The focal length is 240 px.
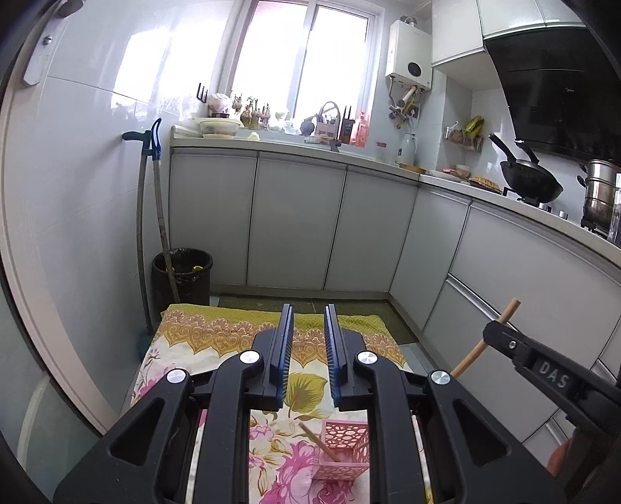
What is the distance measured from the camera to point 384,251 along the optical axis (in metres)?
1.25

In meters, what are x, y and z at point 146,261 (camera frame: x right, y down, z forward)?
(-0.635, 0.029, 0.769)

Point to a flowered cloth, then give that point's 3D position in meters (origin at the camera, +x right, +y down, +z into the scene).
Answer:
(218, 337), at (-0.213, 0.195, 0.500)

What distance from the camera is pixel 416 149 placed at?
150.6 cm

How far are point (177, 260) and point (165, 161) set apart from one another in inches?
17.33

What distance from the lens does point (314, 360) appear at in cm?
50.5

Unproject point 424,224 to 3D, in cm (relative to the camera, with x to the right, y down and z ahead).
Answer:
(55.9, -14.3, 107.4)

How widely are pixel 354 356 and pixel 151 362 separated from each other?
497mm

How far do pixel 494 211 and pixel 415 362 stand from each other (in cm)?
72.9

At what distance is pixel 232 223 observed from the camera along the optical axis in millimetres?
1041

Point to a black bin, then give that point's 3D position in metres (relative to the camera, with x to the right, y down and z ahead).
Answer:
(181, 275), at (-0.463, 0.079, 0.770)

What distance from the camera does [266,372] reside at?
77 millimetres

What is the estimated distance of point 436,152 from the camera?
4.334 feet

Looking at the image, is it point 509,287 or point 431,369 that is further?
point 431,369

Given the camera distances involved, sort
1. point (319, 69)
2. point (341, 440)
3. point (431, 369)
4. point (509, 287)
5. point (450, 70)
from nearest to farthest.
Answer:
1. point (341, 440)
2. point (509, 287)
3. point (431, 369)
4. point (450, 70)
5. point (319, 69)

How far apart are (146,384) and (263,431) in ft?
0.79

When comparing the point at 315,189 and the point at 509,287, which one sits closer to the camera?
the point at 509,287

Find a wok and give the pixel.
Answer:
[529,185]

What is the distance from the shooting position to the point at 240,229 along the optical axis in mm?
1060

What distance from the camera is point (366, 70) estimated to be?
1.40 m

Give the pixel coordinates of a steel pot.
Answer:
[599,193]
